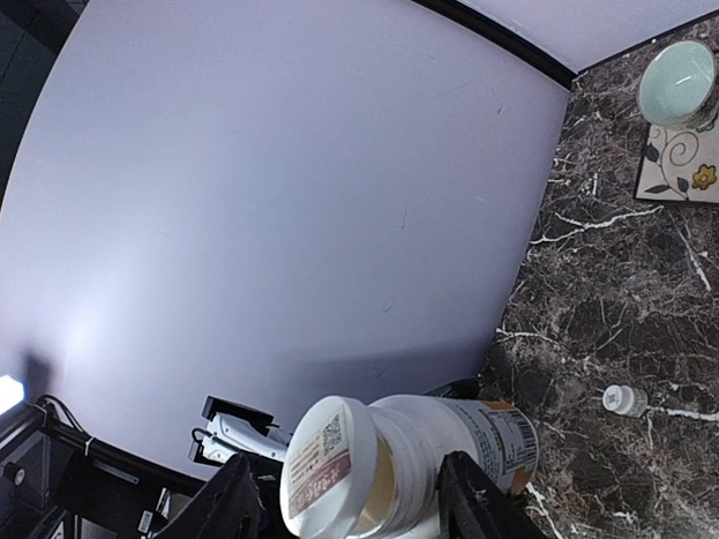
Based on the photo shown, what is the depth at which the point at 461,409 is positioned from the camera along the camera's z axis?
0.12 m

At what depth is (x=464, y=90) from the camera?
65.9cm

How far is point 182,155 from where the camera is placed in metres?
0.58

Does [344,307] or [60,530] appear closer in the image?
[344,307]

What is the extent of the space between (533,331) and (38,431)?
879mm

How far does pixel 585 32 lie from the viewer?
0.54 m

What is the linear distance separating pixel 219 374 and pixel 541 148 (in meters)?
0.73

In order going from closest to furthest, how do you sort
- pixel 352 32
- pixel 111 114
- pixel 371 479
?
1. pixel 371 479
2. pixel 111 114
3. pixel 352 32

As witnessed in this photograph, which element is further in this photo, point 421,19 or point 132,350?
point 421,19

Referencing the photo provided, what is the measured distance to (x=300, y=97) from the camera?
1.994 ft

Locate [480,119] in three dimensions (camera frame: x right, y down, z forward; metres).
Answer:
(0.223, -0.274, 0.668)

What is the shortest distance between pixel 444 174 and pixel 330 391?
1.391 ft

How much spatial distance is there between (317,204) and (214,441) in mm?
388

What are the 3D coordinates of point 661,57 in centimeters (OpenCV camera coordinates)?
(36.9, -25.7, 33.5)

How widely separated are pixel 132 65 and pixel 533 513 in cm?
90.4

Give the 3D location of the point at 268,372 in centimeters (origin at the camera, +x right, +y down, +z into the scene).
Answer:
(-15.3, 17.3, 63.9)

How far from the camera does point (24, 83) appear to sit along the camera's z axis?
6.844 feet

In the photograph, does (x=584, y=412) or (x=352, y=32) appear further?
(x=352, y=32)

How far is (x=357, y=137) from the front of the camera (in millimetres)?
632

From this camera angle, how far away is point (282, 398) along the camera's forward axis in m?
0.65

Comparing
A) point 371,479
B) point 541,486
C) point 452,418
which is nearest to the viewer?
point 371,479

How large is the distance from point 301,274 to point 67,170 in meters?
0.46

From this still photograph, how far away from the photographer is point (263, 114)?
1.965 feet
